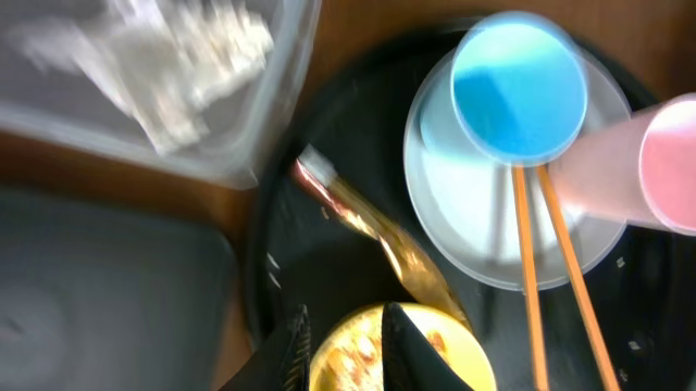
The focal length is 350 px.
### In a selfie-style mirrored version of this photo, is the plate near (x=460, y=191) on the left side?
yes

### Scanning this image right to left, as in Arabic, would you reach the plate near (x=460, y=191) after or before the centre?
before

